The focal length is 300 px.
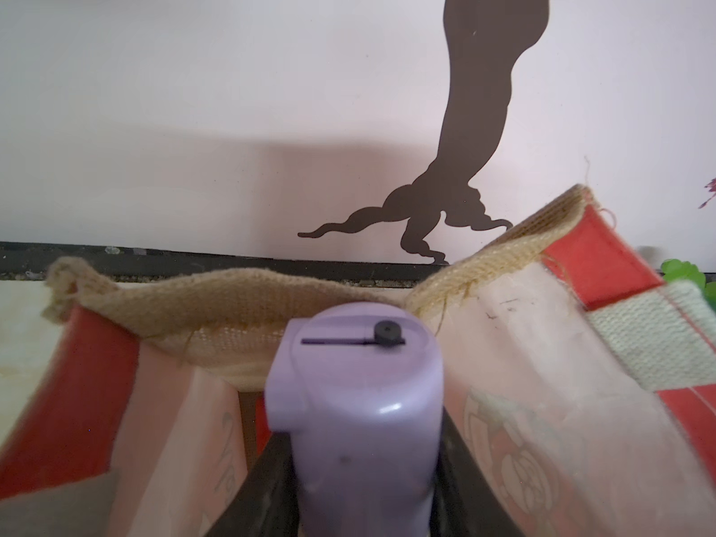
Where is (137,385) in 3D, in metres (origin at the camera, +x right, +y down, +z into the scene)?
(-0.059, 0.029, 0.082)

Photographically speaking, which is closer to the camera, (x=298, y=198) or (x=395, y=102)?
(x=395, y=102)

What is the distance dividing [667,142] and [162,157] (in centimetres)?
43.2

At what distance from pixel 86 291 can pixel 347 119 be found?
0.627 feet

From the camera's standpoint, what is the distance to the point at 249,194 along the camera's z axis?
26.9 centimetres

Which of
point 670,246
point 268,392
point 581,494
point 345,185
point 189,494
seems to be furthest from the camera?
point 670,246

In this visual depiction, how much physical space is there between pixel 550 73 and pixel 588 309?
156 millimetres

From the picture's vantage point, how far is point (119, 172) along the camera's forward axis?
0.233 metres

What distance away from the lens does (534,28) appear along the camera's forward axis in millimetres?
173

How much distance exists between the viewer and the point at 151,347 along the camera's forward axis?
0.087 m

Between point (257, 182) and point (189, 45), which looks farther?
point (257, 182)

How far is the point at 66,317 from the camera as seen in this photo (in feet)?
0.208

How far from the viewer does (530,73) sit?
197mm

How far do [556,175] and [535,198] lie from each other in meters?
0.031

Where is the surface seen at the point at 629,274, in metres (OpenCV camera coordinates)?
(0.110, 0.002, 0.121)

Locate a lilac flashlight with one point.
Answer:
(356, 419)

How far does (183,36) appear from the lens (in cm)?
15.9

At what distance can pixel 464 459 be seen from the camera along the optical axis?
0.074 m
